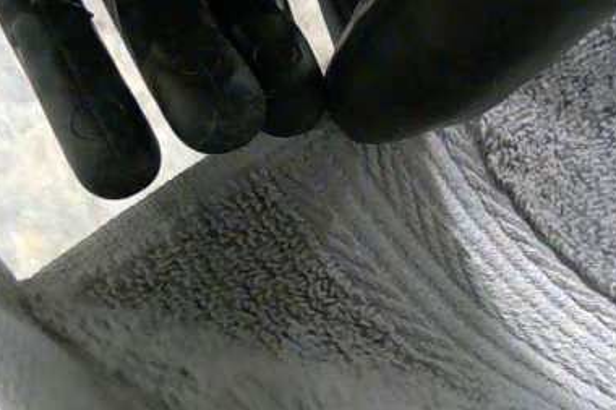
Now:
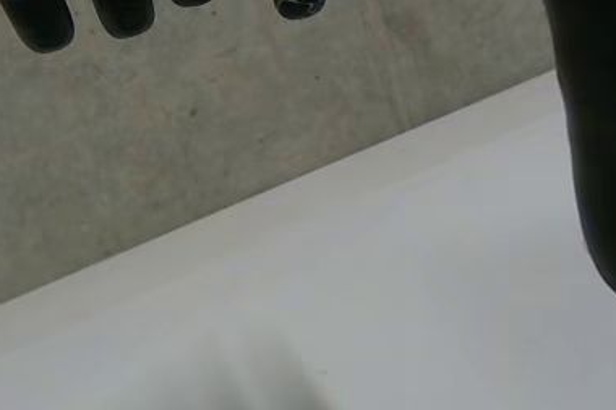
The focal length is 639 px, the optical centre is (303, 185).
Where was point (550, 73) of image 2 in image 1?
hidden
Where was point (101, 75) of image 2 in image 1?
out of view
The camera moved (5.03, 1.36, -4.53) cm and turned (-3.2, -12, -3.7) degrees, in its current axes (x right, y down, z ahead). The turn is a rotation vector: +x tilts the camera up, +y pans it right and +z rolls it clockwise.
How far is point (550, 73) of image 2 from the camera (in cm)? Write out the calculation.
Same point in image 1: hidden, so can't triangulate
Estimated depth ≈ 70.8 cm
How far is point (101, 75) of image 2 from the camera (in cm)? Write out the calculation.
Same point in image 1: out of view, so can't triangulate
Estimated depth ≈ 59.0 cm
